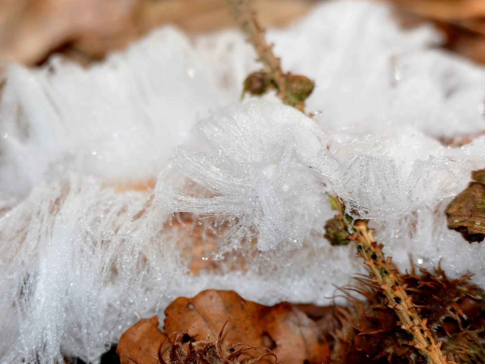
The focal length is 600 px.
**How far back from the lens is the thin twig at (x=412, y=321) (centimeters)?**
About 7.2 centimeters.

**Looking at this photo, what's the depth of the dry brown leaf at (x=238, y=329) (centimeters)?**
About 8.2 centimeters.

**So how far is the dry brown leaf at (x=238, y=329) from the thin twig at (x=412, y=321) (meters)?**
About 0.022 meters.

